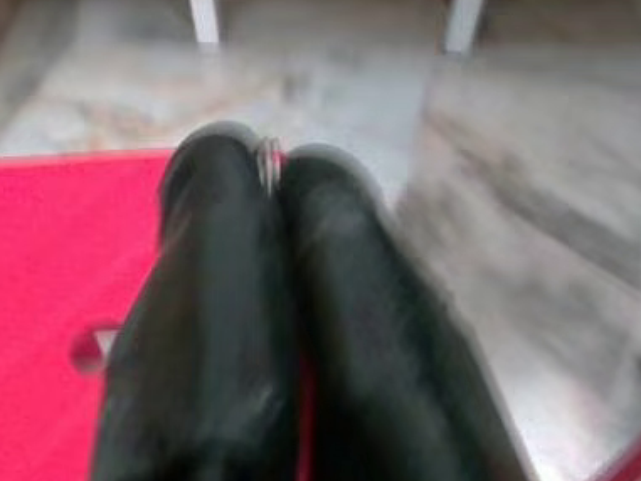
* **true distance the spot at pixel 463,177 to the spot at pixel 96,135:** 21.4 in.
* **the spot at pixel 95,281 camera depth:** 14.7 in.
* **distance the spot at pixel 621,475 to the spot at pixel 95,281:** 12.2 in.
